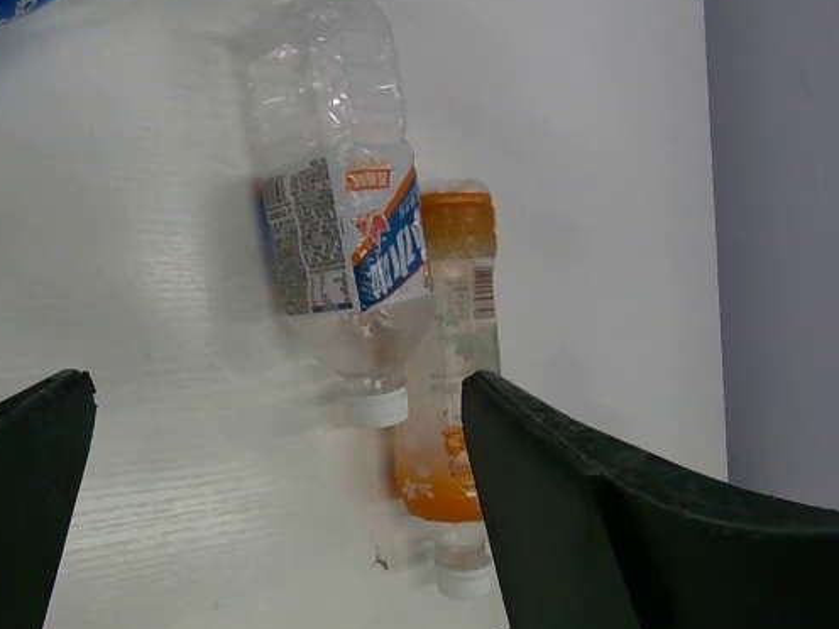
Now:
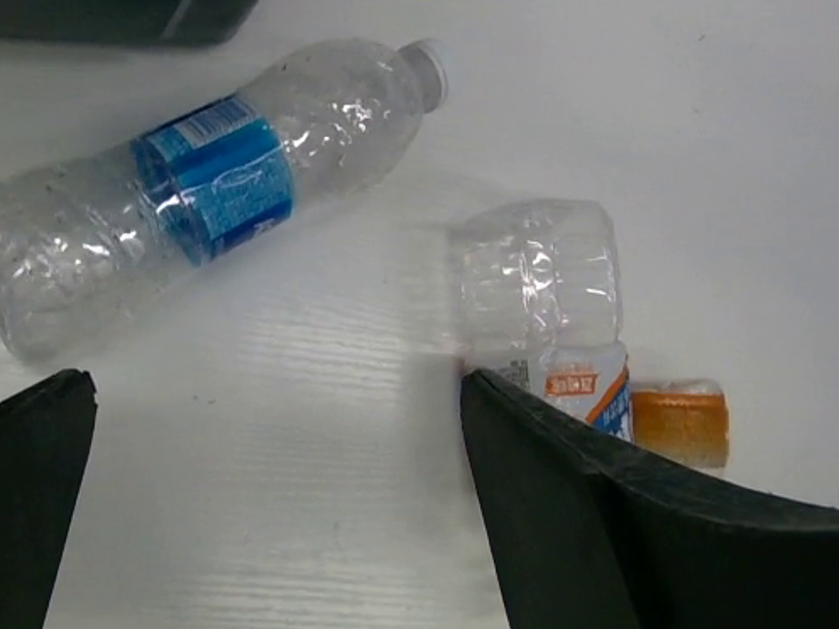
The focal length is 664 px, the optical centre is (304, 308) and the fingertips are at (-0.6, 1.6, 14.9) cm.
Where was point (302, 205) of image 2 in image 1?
out of view
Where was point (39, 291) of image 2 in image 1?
out of view
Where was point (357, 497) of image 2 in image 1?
[165, 327]
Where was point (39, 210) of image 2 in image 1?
out of view
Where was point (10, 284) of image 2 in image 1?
out of view
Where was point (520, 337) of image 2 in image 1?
[317, 136]
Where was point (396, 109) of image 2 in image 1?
out of view
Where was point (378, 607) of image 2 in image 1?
[198, 437]
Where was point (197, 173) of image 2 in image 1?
out of view
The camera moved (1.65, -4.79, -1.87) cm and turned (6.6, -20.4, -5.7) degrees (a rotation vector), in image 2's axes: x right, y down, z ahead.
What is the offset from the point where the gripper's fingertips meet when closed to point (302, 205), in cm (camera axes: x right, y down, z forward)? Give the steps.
Match in image 1: out of view, so can't triangulate
Estimated depth ≈ 27.6 cm
Right of the camera = (x − centre x) × depth ÷ focal length = (302 − 304) × 27.6 ÷ 664 = -0.1 cm
Down from the camera = (y − centre y) × depth ÷ focal length = (205 − 308) × 27.6 ÷ 664 = -4.3 cm
From the fingertips = (right, down, depth) − fingertips = (-0.1, -4.3, 27.6) − (-0.6, 1.6, 14.9) = (0.5, -5.9, 12.7) cm
Between the fingers? no
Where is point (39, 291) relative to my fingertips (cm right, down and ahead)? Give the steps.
Match in image 1: out of view, so can't triangulate
Estimated depth ≈ 22.2 cm
Right of the camera = (x − centre x) × depth ÷ focal length = (39 − 304) × 22.2 ÷ 664 = -8.9 cm
Down from the camera = (y − centre y) × depth ÷ focal length = (291 − 308) × 22.2 ÷ 664 = -0.6 cm
From the fingertips = (right, down, depth) − fingertips = (-8.9, -0.6, 22.2) − (-0.6, 1.6, 14.9) = (-8.3, -2.2, 7.3) cm
Between the fingers? no
